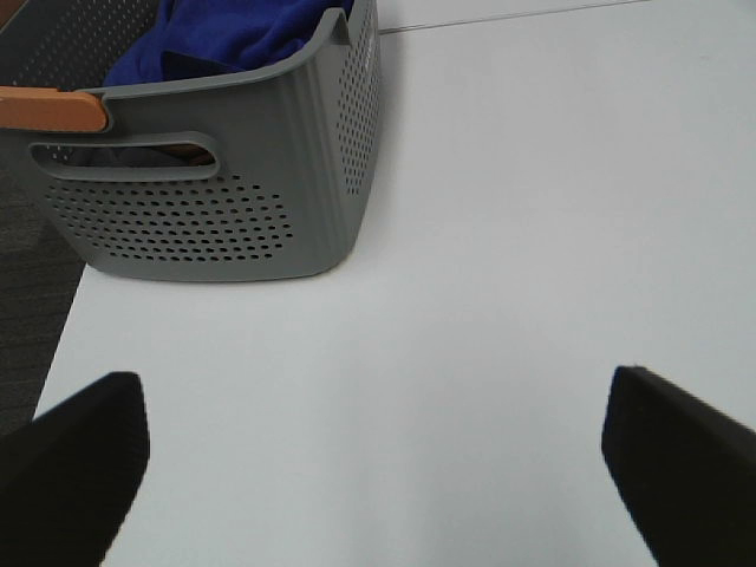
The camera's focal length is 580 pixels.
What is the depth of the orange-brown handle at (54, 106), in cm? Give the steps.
True span ≈ 2.4 cm
Edge pixels: (53, 131), (55, 88)
Span in pixels = √((55 - 53)² + (131 - 88)²) = 43 px
Distance = focal length · true span / span in pixels = 580 · 2.4 / 43 = 32.4 cm
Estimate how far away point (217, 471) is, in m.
0.371
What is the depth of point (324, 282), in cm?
46.0
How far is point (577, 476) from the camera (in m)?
0.346
